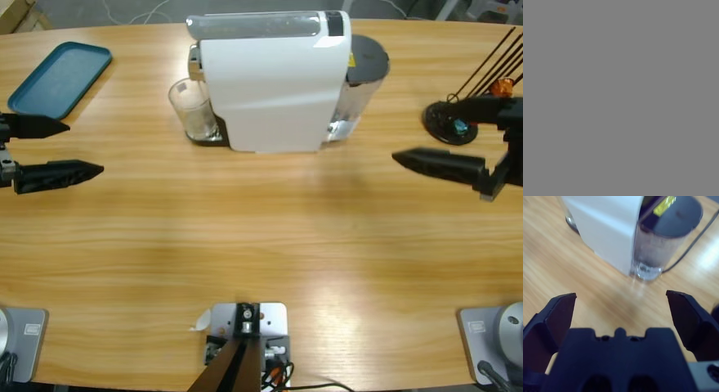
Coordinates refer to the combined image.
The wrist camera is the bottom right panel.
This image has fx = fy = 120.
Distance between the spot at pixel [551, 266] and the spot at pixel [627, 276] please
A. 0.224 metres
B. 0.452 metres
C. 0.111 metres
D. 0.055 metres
A. 0.224 metres
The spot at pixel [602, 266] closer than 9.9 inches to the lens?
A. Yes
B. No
B. No
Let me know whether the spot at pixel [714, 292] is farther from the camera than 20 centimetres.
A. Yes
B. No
A. Yes
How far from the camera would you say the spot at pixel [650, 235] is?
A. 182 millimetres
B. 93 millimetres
A. 182 millimetres
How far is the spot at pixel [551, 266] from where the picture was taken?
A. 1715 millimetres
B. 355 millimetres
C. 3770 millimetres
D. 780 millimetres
B. 355 millimetres
